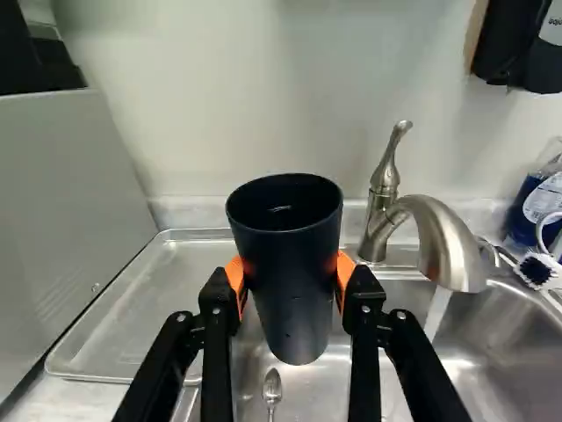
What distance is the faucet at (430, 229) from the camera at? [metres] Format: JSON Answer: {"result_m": 0.201}
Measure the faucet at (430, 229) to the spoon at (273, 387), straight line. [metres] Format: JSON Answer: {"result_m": 0.431}
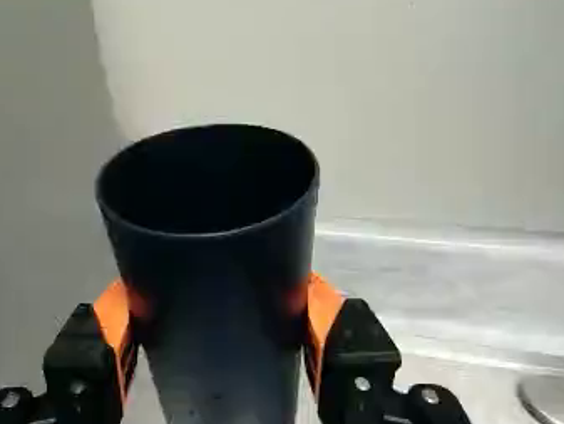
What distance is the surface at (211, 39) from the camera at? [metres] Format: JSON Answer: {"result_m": 0.363}
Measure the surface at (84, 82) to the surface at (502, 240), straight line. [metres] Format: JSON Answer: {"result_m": 0.389}
